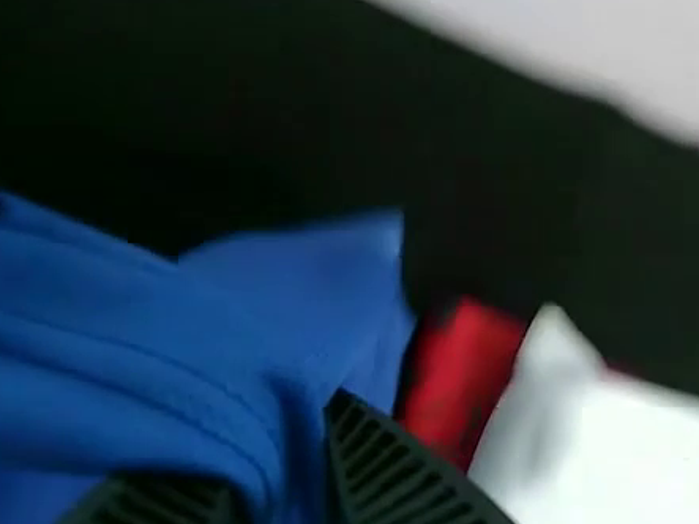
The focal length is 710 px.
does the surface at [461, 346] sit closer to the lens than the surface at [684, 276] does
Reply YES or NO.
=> YES
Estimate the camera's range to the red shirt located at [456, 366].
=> 23.9 cm
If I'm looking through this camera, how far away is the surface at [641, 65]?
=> 31.4 cm
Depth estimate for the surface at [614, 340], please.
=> 27.1 cm
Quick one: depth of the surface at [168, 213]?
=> 24.9 cm
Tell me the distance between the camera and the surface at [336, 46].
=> 28.7 cm
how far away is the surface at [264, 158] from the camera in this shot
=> 26.5 cm
